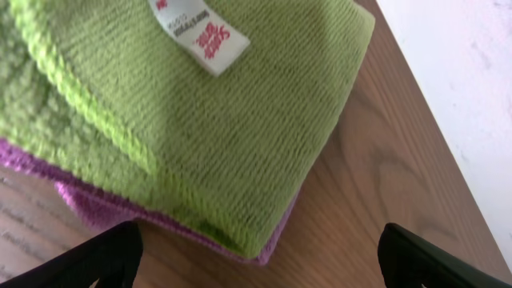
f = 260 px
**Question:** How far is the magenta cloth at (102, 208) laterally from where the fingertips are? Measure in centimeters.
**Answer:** left 6.6 cm

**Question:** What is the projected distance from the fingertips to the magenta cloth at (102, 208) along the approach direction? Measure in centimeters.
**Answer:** approx. 1.7 cm

